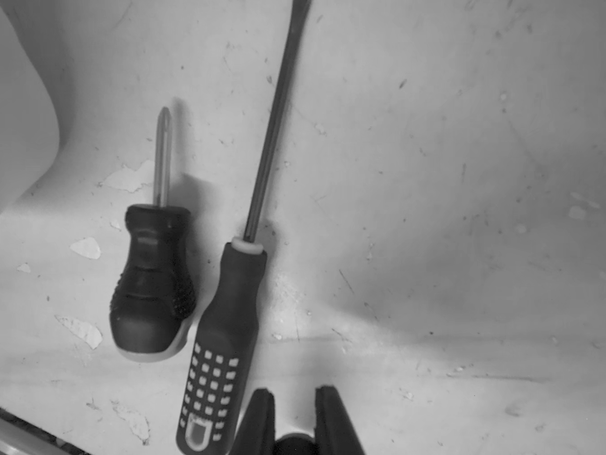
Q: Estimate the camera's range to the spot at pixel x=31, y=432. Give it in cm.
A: 19.5
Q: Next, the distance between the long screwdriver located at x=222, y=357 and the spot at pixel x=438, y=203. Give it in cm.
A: 10.2
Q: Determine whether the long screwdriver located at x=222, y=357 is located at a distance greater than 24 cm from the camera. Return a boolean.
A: False
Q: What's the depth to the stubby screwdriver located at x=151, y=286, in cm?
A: 11.7
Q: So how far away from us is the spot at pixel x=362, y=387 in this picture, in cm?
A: 13.6
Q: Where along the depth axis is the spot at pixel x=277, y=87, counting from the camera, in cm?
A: 11.7
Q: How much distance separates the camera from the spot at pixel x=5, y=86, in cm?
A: 10.0
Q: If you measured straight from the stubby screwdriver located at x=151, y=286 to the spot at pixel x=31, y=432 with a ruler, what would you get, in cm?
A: 18.3
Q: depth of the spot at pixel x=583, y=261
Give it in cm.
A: 11.4
